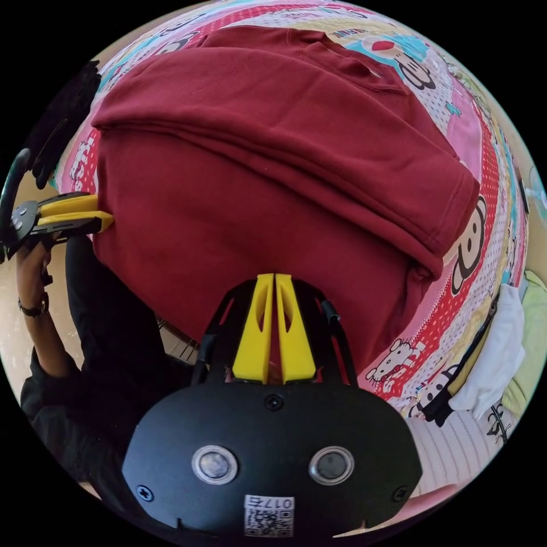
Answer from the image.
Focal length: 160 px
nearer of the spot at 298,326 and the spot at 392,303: The spot at 298,326.
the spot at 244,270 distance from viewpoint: 155 mm.
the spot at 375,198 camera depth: 112 mm.
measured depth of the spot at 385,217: 118 mm.
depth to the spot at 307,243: 147 mm.
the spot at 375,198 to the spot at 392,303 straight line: 116 mm.
